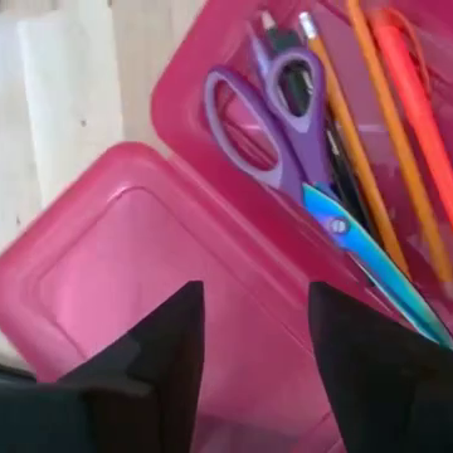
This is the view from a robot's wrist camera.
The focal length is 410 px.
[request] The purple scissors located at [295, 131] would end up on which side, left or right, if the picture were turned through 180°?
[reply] left
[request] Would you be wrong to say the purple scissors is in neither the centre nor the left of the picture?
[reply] no
